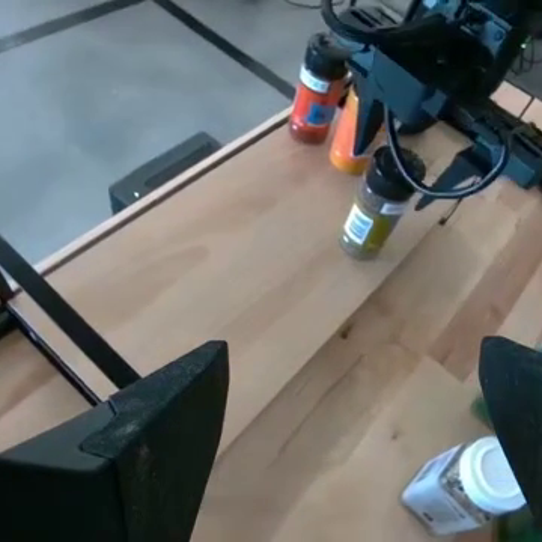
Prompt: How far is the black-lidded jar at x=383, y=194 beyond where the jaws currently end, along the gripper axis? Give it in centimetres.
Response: 28.9

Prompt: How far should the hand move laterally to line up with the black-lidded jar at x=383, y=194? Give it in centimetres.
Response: 5.1 to the right

